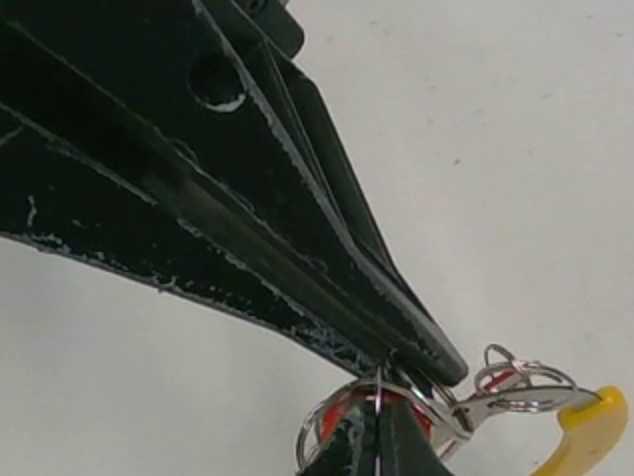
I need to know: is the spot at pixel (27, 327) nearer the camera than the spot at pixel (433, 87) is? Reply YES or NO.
YES.
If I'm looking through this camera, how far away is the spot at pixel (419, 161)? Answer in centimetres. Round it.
47cm.
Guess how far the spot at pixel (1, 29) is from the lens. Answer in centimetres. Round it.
10cm.
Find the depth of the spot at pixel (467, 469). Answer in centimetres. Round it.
36cm.
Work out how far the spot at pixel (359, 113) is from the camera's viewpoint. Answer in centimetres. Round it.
50cm.
